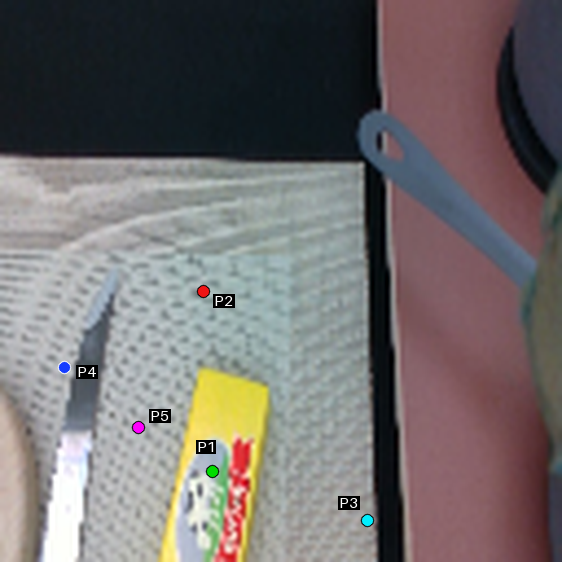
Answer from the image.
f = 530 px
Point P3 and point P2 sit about 12.1 centimetres from each other.
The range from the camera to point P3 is 25.6 centimetres.
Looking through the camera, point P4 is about 28.3 centimetres away.
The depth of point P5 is 27.2 centimetres.
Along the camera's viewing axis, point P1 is 26.0 centimetres out.
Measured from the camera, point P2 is 29.1 centimetres away.
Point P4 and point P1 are 9.1 centimetres apart.
